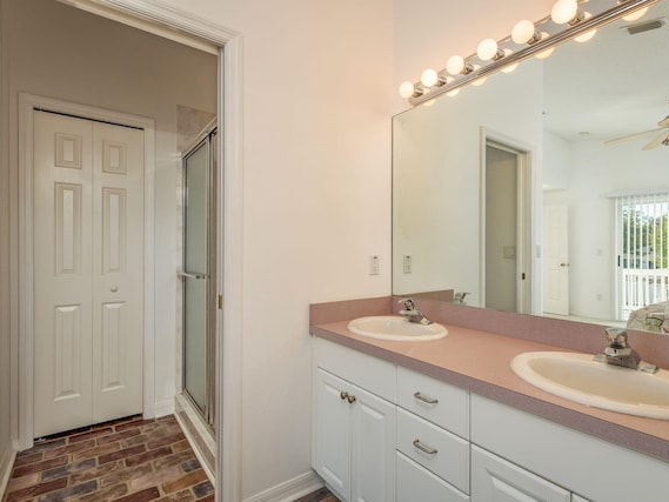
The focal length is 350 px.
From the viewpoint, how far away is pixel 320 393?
5.39 ft

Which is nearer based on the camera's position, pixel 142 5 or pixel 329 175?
pixel 142 5

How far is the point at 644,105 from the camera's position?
1.11 meters

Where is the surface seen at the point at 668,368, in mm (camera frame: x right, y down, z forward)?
(1003, 353, 1031)

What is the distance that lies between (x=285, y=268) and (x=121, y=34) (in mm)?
1968

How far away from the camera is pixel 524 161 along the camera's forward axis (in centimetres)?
146

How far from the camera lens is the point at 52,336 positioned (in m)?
2.20

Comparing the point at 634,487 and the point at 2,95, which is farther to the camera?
the point at 2,95

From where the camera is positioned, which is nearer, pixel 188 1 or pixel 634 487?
pixel 634 487

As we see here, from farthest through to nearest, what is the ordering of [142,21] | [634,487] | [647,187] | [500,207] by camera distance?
[500,207] > [142,21] > [647,187] > [634,487]

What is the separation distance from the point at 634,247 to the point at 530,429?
0.76 m

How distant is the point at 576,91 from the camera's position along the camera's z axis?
1.29 meters

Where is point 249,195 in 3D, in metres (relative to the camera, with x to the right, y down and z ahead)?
(-0.36, -0.24, 1.52)

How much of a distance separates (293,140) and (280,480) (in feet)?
5.07

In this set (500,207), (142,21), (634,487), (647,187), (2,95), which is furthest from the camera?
(2,95)

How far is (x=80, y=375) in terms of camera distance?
2286 mm

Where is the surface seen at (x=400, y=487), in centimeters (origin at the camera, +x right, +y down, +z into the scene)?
(23, 82, 123)

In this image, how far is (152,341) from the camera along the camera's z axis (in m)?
2.45

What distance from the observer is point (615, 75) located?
1181 mm

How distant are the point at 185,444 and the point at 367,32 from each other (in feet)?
8.42

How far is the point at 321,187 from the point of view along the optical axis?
1726 millimetres

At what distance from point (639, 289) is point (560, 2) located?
1025mm

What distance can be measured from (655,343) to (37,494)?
2.62 meters
